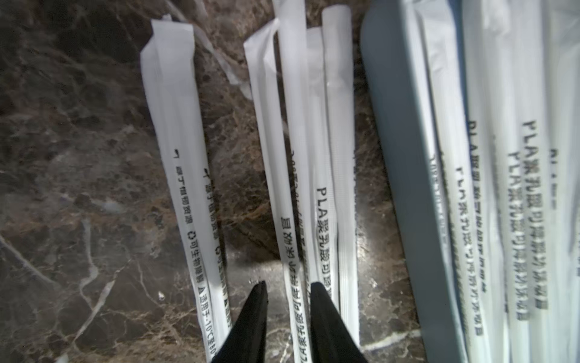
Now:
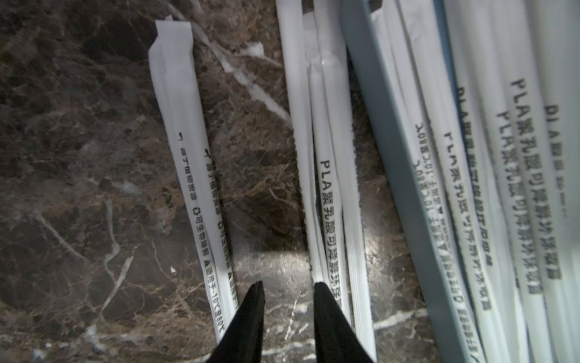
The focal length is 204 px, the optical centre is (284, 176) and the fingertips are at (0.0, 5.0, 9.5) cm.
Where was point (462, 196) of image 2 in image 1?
[467, 230]
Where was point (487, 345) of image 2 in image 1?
out of view
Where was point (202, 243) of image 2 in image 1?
[196, 269]
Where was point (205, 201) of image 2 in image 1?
[201, 225]
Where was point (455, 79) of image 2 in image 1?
[467, 113]
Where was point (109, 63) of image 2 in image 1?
[90, 62]
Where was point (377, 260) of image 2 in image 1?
[377, 285]
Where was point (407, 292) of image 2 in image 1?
[403, 314]
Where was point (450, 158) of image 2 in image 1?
[460, 193]
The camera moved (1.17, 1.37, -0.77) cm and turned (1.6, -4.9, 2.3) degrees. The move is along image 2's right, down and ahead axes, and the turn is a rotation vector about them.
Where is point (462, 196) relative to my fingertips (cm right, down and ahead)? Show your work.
In image 1: (467, 230)
Lens distortion: small
With the camera's turn undone = (467, 230) rotated by (-1.6, 4.9, -2.3) degrees = (505, 233)
Disparity in x = 505 - 462 = 43 px
Pixels from centre = 505 - 284 = 221 px
Depth = (focal length * move right - pixels from centre * move ahead) / disparity = (204 * 1.17 - 221 * (-0.77)) / 43 = (238.68 - (-170.17)) / 43 = 408.85 / 43 = 9.5 cm
Right of the camera = (x - centre x) * depth / focal length = (462 - 284) * 9.5 / 204 = 8.3 cm
Down from the camera = (y - centre y) * depth / focal length = (196 - 176) * 9.5 / 204 = 0.9 cm
From the fingertips = (right, down, depth) - fingertips = (8.3, 0.9, 9.5) - (0.0, 5.0, 9.5) = (8.3, -4.1, 0.0) cm
Between the fingers? no
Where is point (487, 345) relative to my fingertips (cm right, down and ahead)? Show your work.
In image 1: out of view, so can't triangulate
Depth: about 11.0 cm
Right of the camera: about 11.0 cm
Down from the camera: about 8.6 cm
From the fingertips = (right, down, depth) - fingertips = (11.0, 8.6, 11.0) - (0.0, 5.0, 9.5) = (11.0, 3.6, 1.5) cm
Between the fingers? no
